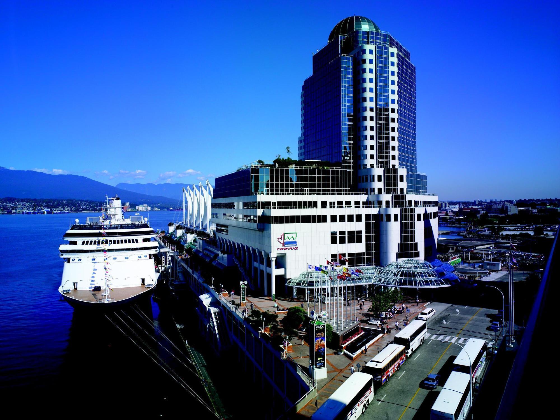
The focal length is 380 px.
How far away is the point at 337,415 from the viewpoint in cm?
2825

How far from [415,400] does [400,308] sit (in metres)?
28.0

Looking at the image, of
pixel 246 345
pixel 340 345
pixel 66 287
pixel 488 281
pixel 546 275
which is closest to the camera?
pixel 546 275

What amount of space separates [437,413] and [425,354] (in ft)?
54.6

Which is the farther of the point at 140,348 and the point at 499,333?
the point at 140,348

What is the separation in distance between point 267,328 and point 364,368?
16.9m

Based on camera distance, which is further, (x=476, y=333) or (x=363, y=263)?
(x=363, y=263)

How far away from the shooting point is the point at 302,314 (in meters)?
48.8

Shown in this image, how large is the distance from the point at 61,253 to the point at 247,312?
36.2m

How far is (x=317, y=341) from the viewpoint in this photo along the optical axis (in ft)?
123

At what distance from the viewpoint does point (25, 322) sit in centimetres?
7150

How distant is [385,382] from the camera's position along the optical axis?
1460 inches

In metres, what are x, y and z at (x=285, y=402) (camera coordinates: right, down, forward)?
(0.55, 20.56, 40.69)

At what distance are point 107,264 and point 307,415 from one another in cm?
5107

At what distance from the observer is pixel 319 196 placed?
74.4 meters

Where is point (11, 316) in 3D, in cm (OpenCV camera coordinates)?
(-5257, 2085, 7462)

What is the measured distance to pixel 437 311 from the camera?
61.2 m

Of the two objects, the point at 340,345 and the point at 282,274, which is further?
the point at 282,274

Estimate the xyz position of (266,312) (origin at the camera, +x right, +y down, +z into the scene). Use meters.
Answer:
(-1.80, 14.17, 52.78)

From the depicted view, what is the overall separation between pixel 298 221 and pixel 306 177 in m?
10.9

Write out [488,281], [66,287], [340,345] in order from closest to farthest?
[340,345], [66,287], [488,281]

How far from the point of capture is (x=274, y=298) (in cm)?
6419

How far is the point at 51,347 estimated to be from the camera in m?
59.8
